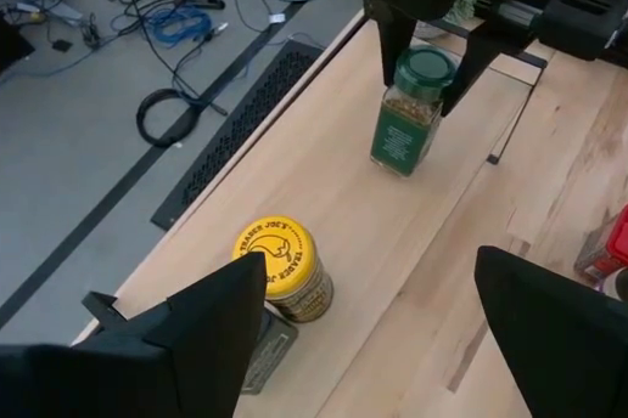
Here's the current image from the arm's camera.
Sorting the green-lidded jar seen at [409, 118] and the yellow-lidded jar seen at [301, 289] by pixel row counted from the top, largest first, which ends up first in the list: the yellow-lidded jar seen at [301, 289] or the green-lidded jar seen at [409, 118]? The yellow-lidded jar
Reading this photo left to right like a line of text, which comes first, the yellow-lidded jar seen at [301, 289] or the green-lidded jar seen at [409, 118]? The yellow-lidded jar
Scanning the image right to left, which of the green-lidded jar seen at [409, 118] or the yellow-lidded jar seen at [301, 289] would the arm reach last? The yellow-lidded jar
